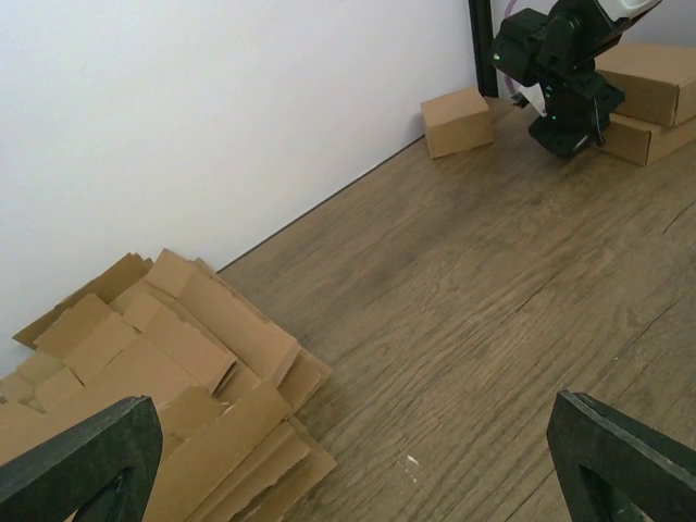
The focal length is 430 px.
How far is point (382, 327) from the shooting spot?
0.490m

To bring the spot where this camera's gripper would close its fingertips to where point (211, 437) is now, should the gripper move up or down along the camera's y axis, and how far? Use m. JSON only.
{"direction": "down", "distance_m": 0.109}

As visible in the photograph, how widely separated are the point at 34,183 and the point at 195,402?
36.3cm

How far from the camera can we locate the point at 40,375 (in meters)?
0.542

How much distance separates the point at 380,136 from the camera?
80.2 cm

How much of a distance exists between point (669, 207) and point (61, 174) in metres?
0.743

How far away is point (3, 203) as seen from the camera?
1.688ft

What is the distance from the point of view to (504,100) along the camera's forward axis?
825 mm

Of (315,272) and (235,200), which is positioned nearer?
(315,272)

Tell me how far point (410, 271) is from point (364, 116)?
35.6 cm

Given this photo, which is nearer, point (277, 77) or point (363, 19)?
point (277, 77)

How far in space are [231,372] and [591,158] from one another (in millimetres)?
563

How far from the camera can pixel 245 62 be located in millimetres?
615

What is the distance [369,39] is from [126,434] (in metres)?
0.760

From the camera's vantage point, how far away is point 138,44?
0.534 meters

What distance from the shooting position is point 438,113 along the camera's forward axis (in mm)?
728

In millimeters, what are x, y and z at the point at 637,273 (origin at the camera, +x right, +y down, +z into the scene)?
(296, 9, 438)

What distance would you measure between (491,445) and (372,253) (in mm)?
306

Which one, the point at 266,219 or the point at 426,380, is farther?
the point at 266,219

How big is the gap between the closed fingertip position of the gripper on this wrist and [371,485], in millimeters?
308

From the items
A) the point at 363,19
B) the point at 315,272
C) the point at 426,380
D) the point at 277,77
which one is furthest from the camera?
the point at 363,19

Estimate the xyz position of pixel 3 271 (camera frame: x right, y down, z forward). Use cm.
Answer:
(-44.7, 0.8, 54.0)

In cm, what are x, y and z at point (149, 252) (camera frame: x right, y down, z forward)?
(-30.5, -1.8, 63.7)

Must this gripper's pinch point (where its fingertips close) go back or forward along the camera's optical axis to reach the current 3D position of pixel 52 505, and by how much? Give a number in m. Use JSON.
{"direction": "back", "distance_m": 0.032}

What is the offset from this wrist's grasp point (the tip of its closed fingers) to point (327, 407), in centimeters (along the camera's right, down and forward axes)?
(-2.6, 11.0, 33.7)

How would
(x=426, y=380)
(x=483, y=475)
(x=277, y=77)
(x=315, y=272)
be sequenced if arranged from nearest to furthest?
(x=483, y=475)
(x=426, y=380)
(x=315, y=272)
(x=277, y=77)

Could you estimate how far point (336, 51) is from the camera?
69.0 centimetres
